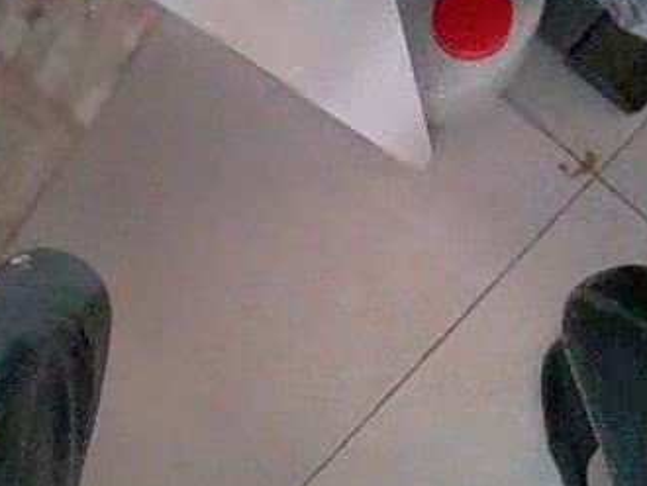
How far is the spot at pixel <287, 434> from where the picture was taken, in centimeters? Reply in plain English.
The depth of the spot at pixel <287, 434> is 69.2 cm.

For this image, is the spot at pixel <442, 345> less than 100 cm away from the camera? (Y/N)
Y

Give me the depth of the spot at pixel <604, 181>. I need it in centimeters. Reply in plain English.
From where the picture was taken, the spot at pixel <604, 181> is about 63.2 cm away.

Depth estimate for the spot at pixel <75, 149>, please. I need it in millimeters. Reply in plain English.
The depth of the spot at pixel <75, 149> is 713 mm.

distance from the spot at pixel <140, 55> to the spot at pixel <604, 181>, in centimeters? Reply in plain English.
The spot at pixel <140, 55> and the spot at pixel <604, 181> are 40.5 cm apart.

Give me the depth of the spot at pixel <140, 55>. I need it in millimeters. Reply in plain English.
The z-distance from the camera to the spot at pixel <140, 55> is 695 mm.

